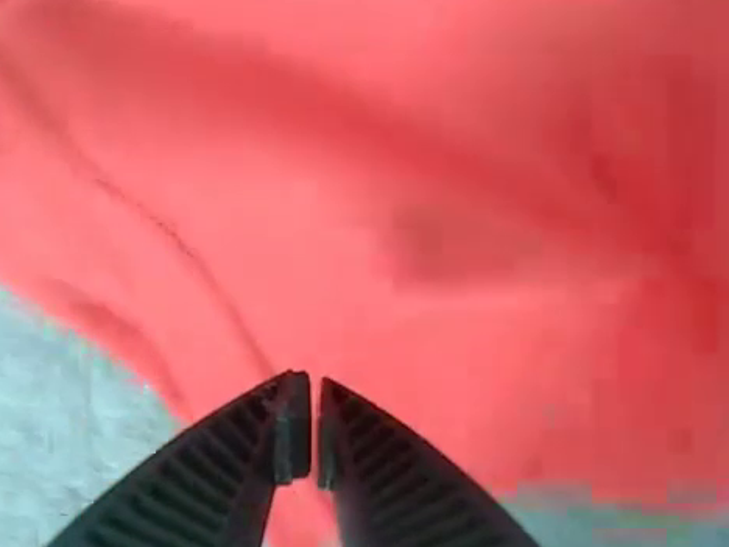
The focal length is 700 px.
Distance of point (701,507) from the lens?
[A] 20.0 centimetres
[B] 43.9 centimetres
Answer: A
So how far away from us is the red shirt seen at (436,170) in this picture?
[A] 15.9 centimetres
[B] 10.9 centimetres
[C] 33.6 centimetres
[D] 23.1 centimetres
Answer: A
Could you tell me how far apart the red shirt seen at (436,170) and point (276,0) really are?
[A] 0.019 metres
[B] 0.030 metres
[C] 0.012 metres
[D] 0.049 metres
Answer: D
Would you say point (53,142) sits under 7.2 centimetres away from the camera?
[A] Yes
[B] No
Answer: B
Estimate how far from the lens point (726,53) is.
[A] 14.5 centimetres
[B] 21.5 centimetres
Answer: A
